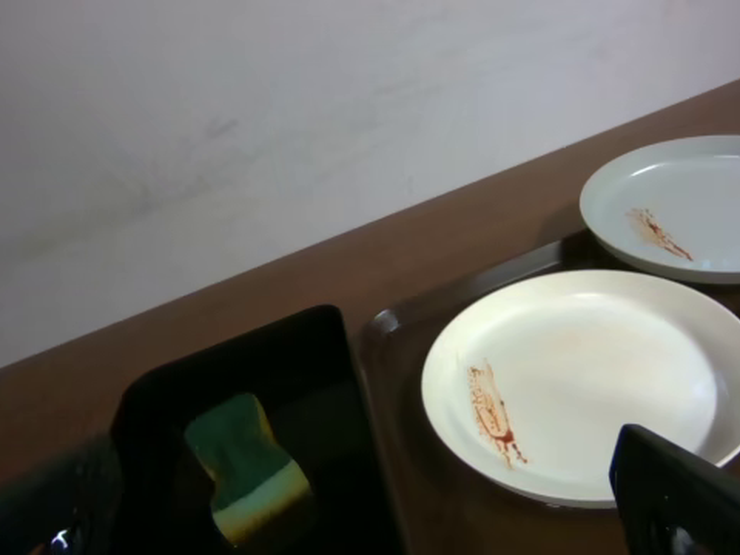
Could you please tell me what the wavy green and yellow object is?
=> A sponge
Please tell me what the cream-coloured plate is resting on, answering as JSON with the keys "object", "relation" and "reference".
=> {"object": "cream-coloured plate", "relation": "on", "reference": "dark brown tray"}
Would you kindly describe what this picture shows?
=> Two pale plates with reddish-brown smears sit near a black container holding a green and yellow sponge, on a brown surface by a light wall.
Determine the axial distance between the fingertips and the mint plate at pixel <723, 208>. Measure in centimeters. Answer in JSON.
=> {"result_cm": 30.8}
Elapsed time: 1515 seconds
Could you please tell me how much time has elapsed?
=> 1515 seconds
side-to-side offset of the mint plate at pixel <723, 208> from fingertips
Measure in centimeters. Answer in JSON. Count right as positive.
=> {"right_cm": 28.2}
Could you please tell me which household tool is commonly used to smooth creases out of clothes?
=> An iron
